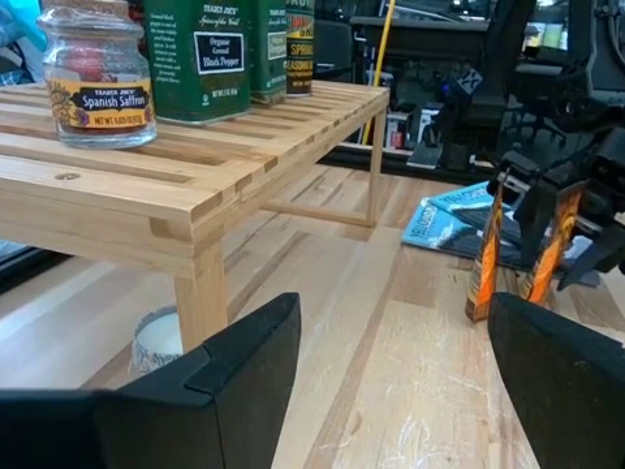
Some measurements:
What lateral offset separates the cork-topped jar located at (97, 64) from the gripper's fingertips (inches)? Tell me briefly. From here, 4.5in to the left.
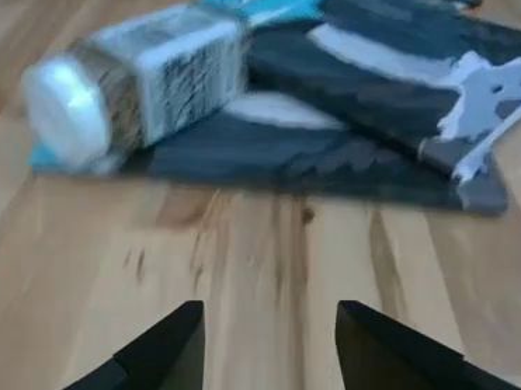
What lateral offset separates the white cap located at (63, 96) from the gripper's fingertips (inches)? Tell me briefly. From here, 2.7in to the left.
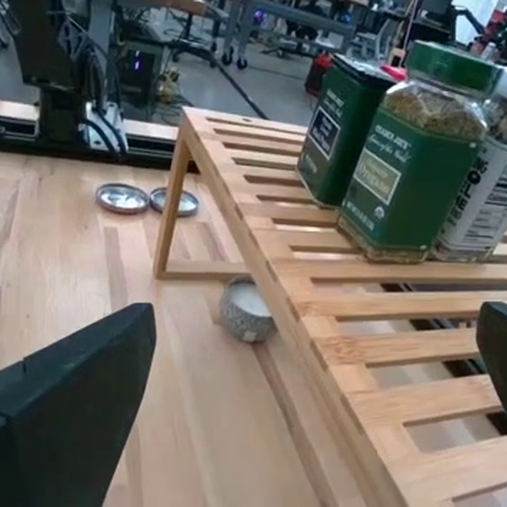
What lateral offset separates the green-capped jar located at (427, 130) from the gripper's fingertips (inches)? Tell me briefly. From here, 2.4in to the right.
